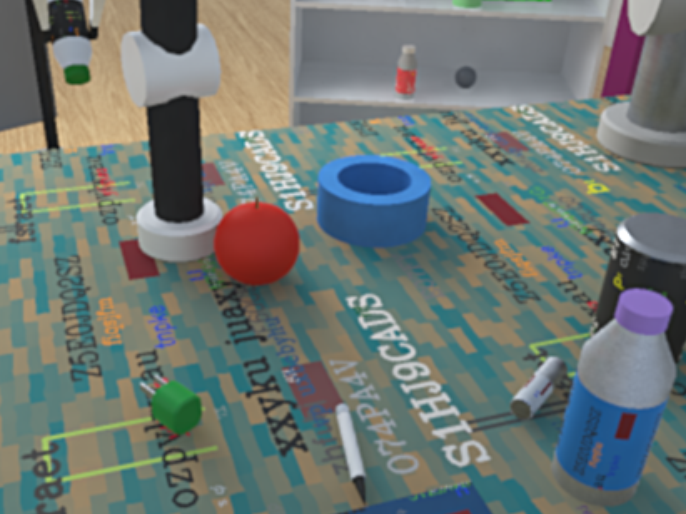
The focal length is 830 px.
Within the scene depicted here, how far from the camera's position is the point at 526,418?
612mm

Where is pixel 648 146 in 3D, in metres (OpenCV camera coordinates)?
(0.366, -0.132, 1.012)

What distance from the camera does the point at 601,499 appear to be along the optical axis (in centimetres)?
54.4

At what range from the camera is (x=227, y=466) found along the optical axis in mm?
559

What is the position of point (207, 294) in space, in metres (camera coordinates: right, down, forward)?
(-0.120, 0.034, 0.737)

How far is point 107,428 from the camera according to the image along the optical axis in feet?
1.92

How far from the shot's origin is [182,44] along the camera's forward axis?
689 millimetres

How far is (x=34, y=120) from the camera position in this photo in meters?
1.74

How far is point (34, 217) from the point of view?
84.0 centimetres

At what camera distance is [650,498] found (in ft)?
1.82

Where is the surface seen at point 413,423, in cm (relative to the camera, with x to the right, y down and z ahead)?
(5.1, 12.2, 60.7)

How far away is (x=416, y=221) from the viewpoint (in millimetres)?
829
